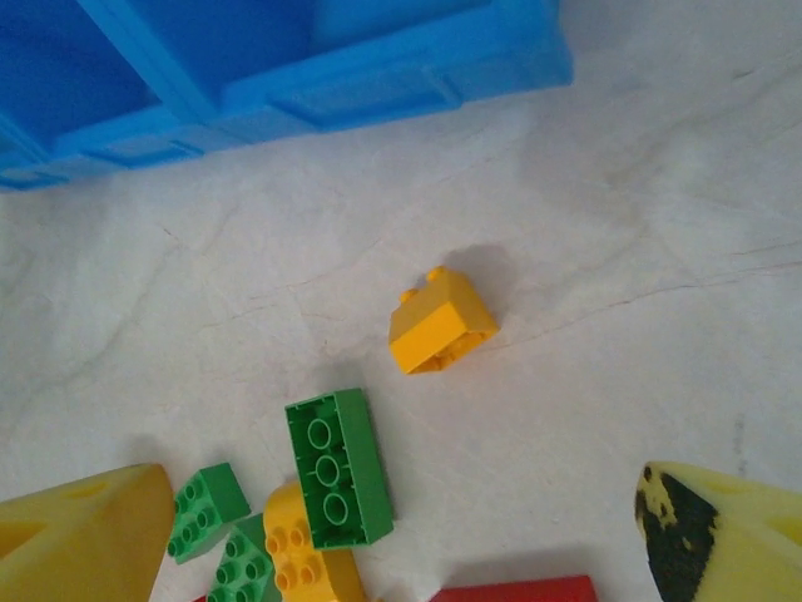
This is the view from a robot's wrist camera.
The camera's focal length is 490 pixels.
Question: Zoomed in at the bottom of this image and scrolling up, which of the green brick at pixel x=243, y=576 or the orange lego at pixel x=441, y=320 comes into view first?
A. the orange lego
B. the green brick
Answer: B. the green brick

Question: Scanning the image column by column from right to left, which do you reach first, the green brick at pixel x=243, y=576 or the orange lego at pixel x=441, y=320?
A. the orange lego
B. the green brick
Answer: A. the orange lego

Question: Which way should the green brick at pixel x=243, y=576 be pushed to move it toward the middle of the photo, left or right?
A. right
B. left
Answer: A. right

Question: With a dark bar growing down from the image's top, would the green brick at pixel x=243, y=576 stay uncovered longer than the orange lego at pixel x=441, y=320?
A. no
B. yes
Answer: B. yes

